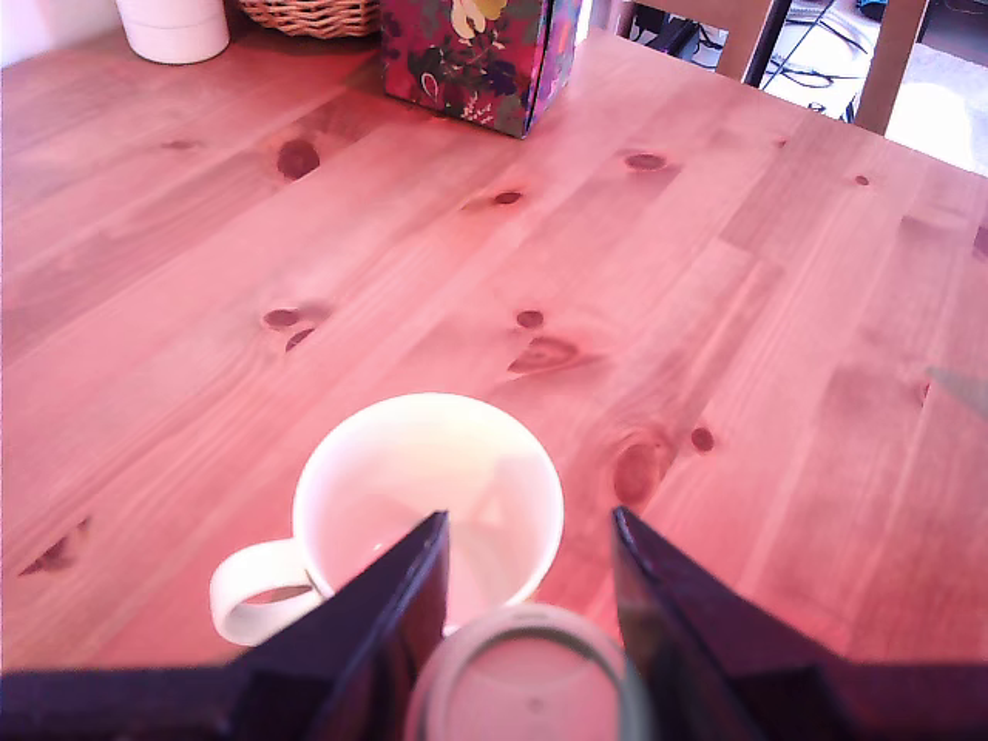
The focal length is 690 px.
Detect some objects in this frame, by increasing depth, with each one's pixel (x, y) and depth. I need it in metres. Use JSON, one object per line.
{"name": "white mug", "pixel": [395, 462], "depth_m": 0.248}
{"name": "floral tissue box", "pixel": [499, 65], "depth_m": 0.453}
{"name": "wooden chair", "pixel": [905, 27], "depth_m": 0.586}

